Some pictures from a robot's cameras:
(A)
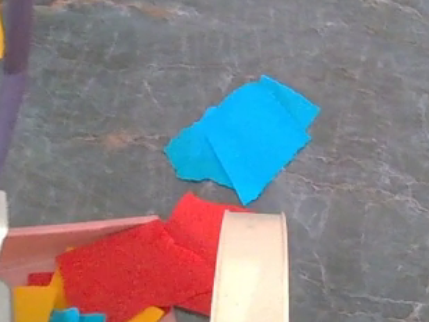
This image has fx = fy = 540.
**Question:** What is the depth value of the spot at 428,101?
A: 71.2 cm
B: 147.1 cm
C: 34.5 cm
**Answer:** C

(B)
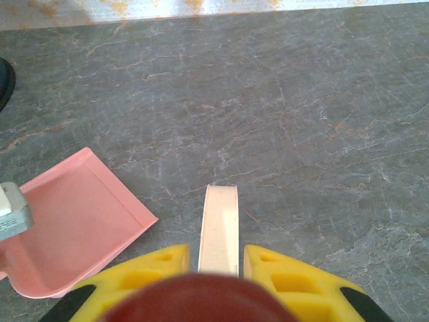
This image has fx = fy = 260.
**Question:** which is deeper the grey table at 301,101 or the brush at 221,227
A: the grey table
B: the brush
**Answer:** A

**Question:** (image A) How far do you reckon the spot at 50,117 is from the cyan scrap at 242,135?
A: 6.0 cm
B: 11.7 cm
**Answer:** B

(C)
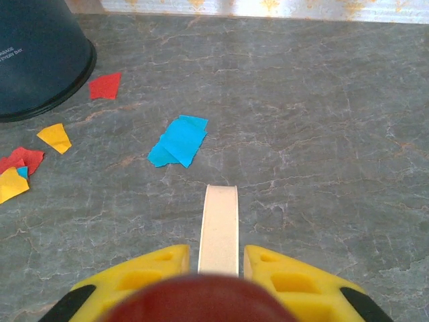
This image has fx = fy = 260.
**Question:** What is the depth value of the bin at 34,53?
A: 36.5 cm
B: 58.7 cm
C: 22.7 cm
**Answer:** A

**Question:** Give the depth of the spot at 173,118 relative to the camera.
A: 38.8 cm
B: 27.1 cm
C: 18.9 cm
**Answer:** A

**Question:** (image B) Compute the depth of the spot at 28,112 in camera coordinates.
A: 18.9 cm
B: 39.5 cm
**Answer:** B

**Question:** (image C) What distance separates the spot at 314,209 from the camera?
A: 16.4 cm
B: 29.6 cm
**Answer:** B

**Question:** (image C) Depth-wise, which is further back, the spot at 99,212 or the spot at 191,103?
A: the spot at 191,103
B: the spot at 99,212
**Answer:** A

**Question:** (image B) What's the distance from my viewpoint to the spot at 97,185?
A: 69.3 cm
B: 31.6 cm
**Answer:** B

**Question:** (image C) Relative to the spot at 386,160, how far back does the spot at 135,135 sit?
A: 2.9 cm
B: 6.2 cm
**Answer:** B

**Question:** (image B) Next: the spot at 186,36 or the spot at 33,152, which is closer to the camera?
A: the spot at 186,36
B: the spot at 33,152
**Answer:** B

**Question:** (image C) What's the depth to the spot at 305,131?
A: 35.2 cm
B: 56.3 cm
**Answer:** A

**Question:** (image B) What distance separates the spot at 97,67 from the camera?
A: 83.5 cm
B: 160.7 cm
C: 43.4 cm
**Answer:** C

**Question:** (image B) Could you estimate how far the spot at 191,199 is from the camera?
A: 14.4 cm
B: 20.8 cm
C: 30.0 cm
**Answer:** C

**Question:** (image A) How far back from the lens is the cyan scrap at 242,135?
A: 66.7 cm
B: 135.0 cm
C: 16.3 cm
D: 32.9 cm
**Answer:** D

